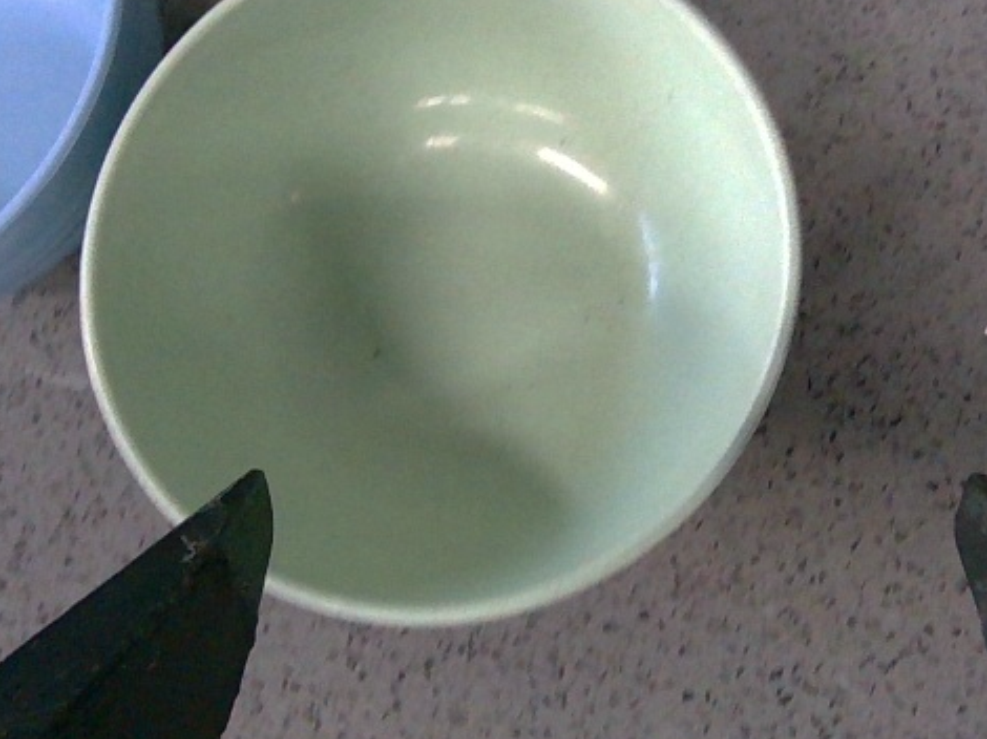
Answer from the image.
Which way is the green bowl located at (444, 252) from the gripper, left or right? Left
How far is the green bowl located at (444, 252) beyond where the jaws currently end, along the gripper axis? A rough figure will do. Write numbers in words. Eleven centimetres
